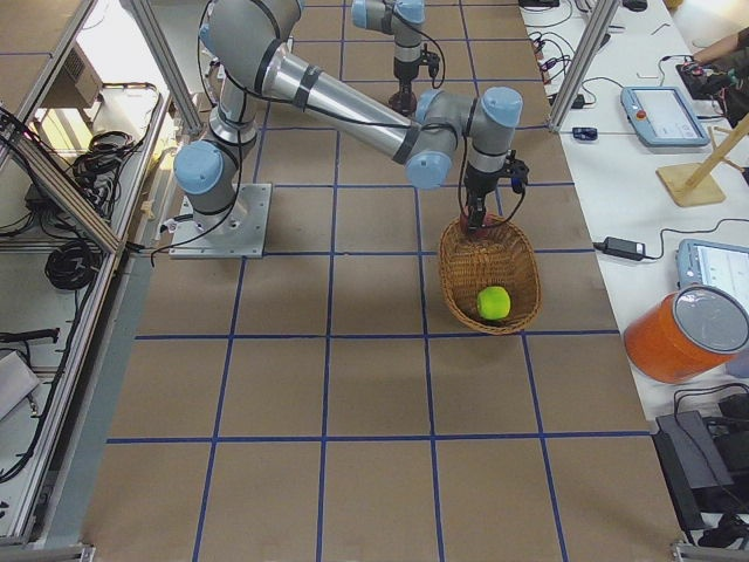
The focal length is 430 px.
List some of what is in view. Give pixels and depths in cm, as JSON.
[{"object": "green apple", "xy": [494, 302], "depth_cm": 100.5}, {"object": "dark red apple", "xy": [404, 103], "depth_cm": 126.3}, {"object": "black power brick", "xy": [611, 245], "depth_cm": 126.4}, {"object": "woven wicker basket", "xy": [490, 281], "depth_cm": 111.8}, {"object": "wooden stand", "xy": [689, 184], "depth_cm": 136.9}, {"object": "orange bucket with lid", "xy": [689, 331], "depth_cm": 92.2}]
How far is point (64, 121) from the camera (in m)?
2.405
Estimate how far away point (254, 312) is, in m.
1.099
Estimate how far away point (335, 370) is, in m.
1.024
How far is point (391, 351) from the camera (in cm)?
104.6
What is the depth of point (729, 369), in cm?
107.3
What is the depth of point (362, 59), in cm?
161.5
